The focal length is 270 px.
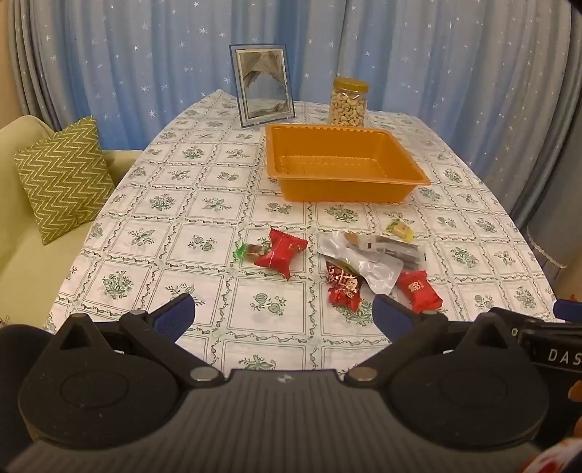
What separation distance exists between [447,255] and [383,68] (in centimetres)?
79.1

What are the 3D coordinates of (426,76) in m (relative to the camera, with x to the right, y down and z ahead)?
(0.516, -0.556, 0.772)

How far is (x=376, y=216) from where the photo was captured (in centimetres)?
42.6

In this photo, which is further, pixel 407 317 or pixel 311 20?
pixel 311 20

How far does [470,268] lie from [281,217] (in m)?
0.307

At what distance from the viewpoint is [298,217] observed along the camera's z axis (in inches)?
16.35

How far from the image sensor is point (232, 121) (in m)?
0.688

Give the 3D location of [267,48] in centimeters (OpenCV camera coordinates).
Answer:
(-4.3, -46.4, 58.5)

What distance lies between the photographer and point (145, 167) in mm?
506

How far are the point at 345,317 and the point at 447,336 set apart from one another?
0.219 metres

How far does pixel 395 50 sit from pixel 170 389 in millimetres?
1056

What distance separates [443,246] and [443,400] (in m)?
0.401

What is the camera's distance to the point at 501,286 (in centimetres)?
31.3

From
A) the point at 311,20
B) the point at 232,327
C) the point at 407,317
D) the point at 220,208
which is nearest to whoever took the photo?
the point at 407,317

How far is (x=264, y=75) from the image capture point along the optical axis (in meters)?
0.613

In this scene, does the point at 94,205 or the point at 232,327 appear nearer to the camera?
the point at 232,327

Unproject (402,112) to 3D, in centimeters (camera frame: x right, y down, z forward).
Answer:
(44.7, -44.4, 88.8)

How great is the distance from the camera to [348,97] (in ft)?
1.995

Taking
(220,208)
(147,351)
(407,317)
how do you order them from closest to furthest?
(147,351)
(407,317)
(220,208)

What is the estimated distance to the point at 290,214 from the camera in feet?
1.373

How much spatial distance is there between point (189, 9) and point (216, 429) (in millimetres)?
1063

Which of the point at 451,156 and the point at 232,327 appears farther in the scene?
the point at 451,156

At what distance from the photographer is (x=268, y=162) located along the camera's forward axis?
408 millimetres
